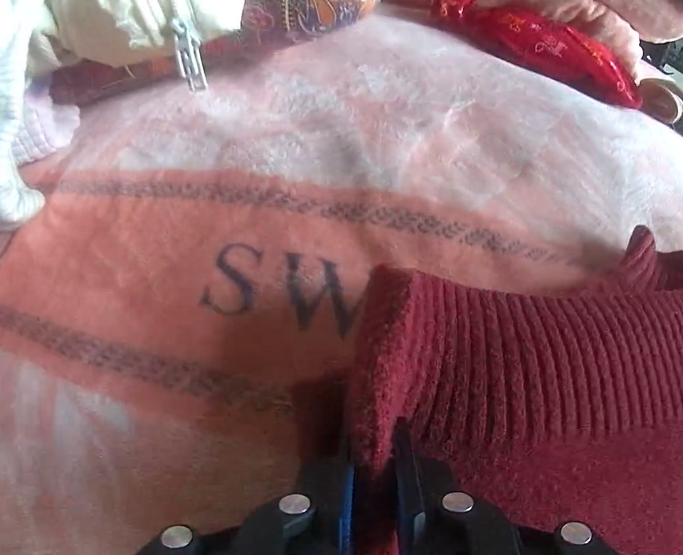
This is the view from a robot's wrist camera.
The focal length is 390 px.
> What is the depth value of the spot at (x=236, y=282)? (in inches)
6.8
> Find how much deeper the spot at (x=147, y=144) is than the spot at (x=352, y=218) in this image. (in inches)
1.7
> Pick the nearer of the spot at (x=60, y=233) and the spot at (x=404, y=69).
spot at (x=60, y=233)
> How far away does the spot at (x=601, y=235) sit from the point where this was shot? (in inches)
8.4
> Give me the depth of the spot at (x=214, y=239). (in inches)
7.4
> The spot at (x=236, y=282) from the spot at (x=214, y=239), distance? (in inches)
1.2
